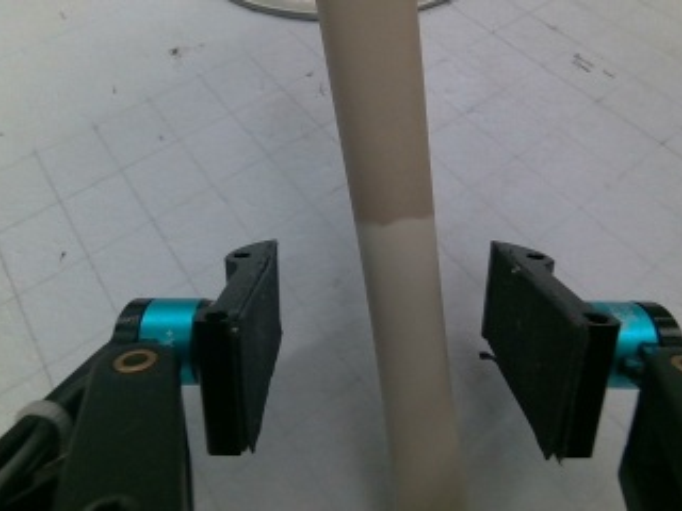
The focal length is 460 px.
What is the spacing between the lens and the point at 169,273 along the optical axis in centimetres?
12.4

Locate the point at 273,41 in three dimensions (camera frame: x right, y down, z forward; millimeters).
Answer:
(-25, -80, 173)

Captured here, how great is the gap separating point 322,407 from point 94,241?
0.263 feet

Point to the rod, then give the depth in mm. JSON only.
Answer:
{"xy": [388, 160], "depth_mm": 72}

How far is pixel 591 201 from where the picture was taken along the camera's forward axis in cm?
13.2

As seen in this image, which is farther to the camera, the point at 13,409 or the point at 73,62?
the point at 73,62

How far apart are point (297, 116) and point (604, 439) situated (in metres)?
0.123

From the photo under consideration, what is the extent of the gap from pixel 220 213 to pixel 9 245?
60 millimetres

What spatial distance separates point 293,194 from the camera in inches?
5.36

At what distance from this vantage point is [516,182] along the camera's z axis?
13.6cm

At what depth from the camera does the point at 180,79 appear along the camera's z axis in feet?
0.537

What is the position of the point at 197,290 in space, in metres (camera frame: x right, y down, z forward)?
(-0.038, 0.009, 0.121)

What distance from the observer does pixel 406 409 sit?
0.076 metres

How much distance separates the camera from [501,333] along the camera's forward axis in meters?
0.089

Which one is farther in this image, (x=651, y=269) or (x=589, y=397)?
(x=651, y=269)

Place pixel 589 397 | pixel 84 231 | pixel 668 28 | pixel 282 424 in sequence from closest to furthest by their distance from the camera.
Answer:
pixel 589 397 < pixel 282 424 < pixel 84 231 < pixel 668 28

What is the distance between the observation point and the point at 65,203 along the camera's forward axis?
0.137m

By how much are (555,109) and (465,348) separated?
0.091 meters
